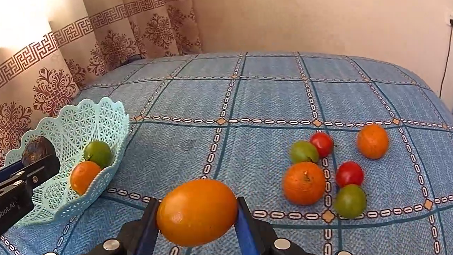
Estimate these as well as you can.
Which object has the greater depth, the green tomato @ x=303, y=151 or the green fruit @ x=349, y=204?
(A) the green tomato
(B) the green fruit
A
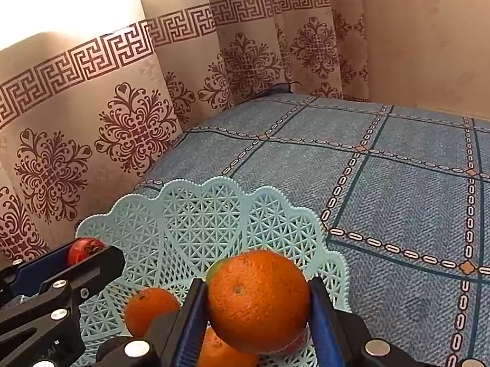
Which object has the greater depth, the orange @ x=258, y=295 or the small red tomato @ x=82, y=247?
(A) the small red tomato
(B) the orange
A
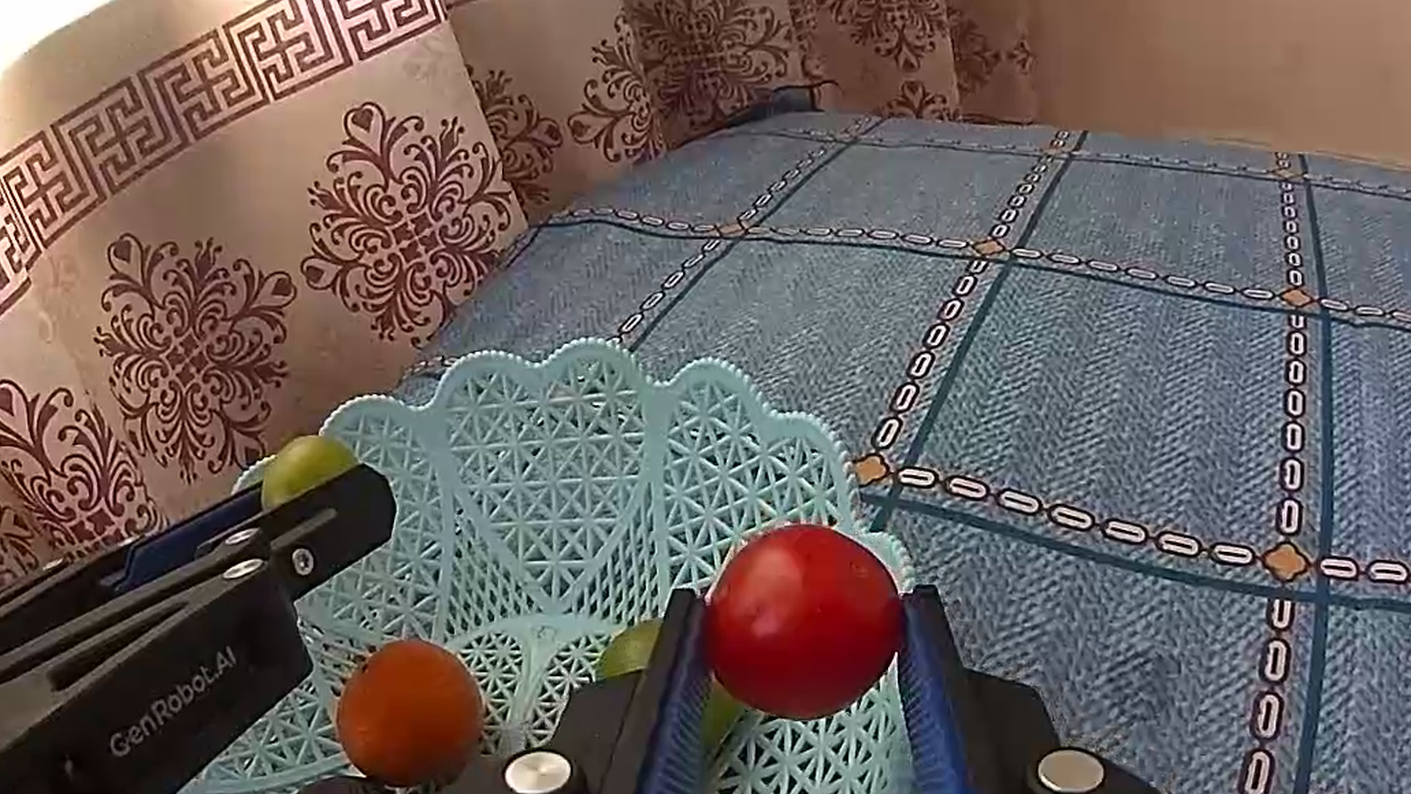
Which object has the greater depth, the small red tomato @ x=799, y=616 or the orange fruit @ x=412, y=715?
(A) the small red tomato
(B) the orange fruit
B
